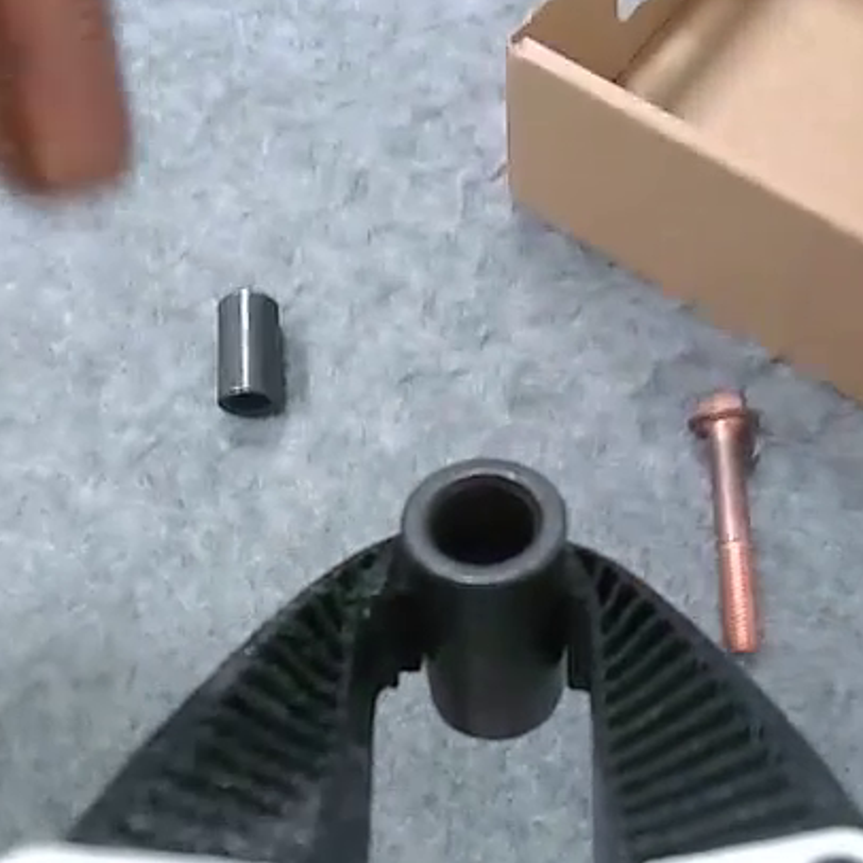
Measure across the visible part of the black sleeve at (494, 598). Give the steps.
Physical size ≈ 1.9 cm
Opposite edges: (415, 604), (565, 594)
Size in pixels = sqrt((565 - 415)^2 + (604 - 594)^2) = 150 px
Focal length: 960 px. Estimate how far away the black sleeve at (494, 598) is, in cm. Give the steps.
Distance from the camera = focal length * physical size / size in pixels = 960 * 1.9 / 150 = 12.2 cm
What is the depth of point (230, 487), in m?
0.273
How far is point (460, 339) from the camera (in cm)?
29.4
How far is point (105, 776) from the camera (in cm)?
24.1
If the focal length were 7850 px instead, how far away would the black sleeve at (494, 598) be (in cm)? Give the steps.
Distance from the camera = focal length * physical size / size in pixels = 7850 * 1.9 / 150 = 99.4 cm
